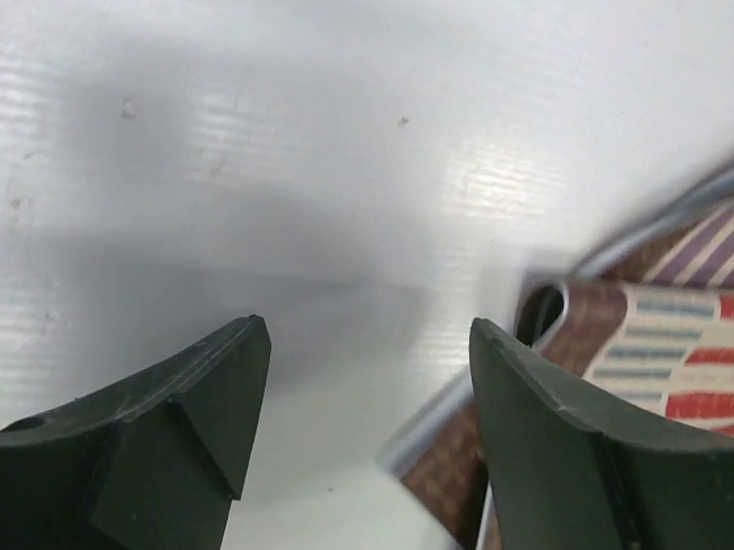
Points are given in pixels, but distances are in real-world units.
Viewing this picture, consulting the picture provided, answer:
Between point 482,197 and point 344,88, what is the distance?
0.059 meters

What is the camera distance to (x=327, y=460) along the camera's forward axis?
174 mm

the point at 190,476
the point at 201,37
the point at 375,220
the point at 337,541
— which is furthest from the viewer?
the point at 337,541

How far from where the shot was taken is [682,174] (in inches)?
8.10

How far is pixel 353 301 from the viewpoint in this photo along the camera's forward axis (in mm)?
163

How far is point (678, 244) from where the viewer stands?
20.3 centimetres

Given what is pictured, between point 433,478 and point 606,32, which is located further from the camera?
point 433,478

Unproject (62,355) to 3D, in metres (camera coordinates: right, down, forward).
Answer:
(-0.079, 0.021, 0.135)

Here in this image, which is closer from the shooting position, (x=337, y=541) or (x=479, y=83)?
(x=479, y=83)

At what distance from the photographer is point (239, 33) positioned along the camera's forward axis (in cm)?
13.1

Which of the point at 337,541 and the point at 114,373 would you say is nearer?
the point at 114,373

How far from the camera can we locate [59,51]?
0.386 feet

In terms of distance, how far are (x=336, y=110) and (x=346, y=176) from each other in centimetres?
1.9

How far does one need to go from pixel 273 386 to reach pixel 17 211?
8.2 cm

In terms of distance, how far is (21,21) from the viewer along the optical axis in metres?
0.114

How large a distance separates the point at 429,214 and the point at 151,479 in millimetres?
112

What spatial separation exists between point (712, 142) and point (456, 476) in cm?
17.1

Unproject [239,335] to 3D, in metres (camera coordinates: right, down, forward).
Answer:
(-0.032, 0.015, 0.128)

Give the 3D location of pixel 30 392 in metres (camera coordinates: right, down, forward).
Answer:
(-0.087, 0.030, 0.134)

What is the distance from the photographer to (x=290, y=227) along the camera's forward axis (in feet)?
0.490

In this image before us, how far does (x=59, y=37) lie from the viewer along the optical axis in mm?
117

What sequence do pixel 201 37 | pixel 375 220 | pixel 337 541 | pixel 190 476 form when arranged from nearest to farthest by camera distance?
1. pixel 190 476
2. pixel 201 37
3. pixel 375 220
4. pixel 337 541

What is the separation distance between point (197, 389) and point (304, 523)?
0.100 metres
